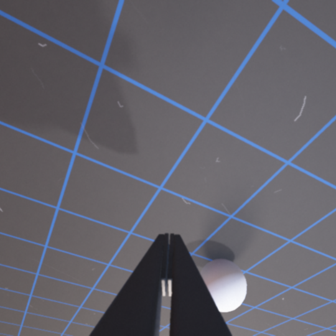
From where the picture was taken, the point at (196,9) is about 3.8 inches away.
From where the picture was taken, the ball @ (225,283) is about 7.1 inches away.
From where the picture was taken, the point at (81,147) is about 5.7 inches away.
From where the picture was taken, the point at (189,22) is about 3.9 inches away.
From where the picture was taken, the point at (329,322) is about 11.0 inches away.
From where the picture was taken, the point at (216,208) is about 6.7 inches away.
